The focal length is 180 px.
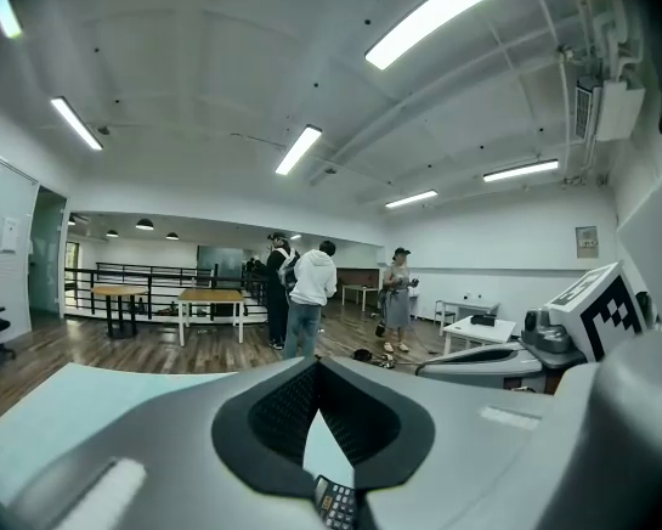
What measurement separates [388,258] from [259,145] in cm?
465.6

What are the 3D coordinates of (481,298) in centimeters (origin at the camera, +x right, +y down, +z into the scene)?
(350.3, 75.7, 360.0)

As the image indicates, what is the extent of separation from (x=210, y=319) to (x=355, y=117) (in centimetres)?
437.8

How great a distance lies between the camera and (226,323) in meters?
3.248

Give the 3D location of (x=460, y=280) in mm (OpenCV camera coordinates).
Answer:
(3187, 361, 4013)

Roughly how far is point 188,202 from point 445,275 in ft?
19.776

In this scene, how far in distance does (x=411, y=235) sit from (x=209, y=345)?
540.3 cm

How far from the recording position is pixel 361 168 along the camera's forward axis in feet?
11.888

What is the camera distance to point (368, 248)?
20.385 ft

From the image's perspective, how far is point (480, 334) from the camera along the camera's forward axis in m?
1.341

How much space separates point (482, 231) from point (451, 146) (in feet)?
7.067

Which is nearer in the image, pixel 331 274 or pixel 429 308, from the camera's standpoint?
pixel 331 274

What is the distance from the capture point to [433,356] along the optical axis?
2.513 m

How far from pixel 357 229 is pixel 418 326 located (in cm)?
304.9

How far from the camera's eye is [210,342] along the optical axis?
2347mm

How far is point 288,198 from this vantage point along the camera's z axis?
13.236ft

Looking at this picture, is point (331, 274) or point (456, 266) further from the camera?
point (456, 266)

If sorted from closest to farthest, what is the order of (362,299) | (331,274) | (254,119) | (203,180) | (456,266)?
(331,274) < (254,119) < (203,180) < (456,266) < (362,299)

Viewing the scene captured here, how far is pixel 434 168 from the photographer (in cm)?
325.6

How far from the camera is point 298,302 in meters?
1.881

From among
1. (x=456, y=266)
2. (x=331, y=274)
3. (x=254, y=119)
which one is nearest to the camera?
(x=331, y=274)

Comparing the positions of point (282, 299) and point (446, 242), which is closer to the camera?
point (282, 299)

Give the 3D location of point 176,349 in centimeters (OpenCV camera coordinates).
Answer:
(-210.4, 117.0, 189.1)
